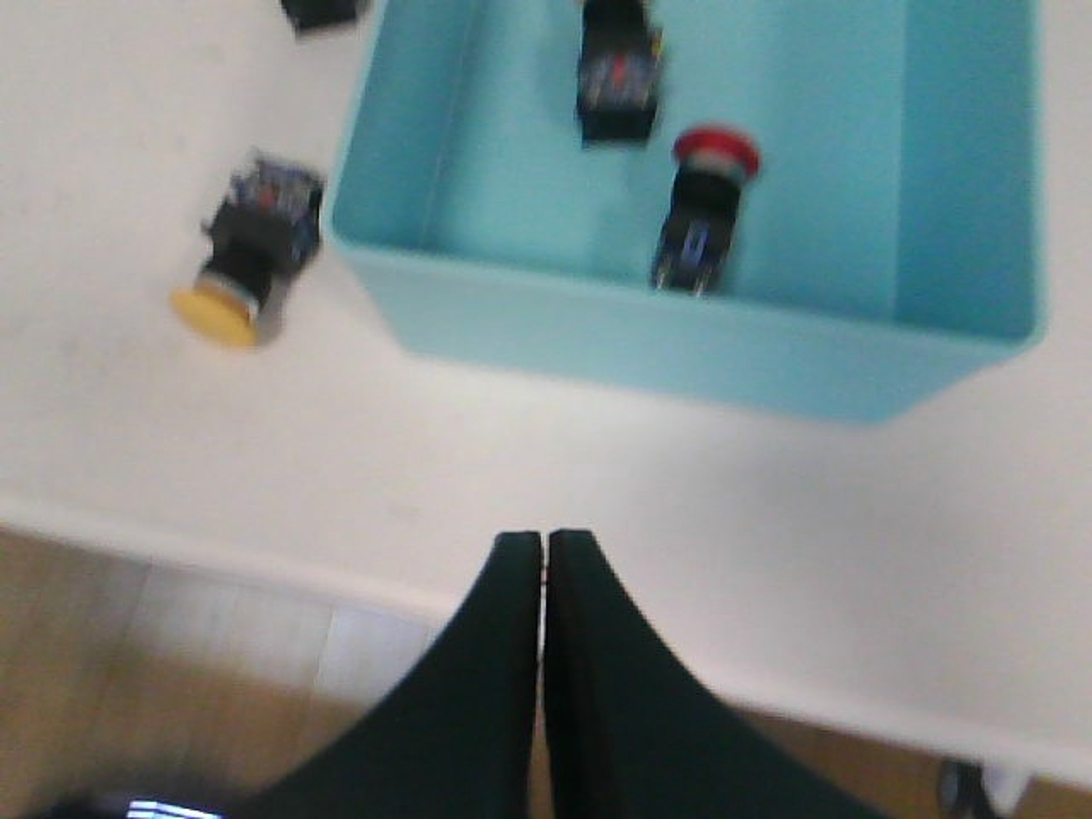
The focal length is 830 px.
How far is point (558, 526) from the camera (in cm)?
34.9
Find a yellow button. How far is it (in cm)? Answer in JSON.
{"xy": [210, 311], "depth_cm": 34.8}
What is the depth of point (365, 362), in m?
0.373
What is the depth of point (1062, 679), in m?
0.330
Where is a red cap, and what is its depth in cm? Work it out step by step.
Pixel: (722, 140)
Edges: (678, 138), (760, 156)
Span in the image = √((760 - 678)² + (156 - 138)²) = 84 px
Physical span ≈ 3.6 cm
Depth = focal length × physical span / span in the image = 830 × 3.6 / 84 = 35.6 cm
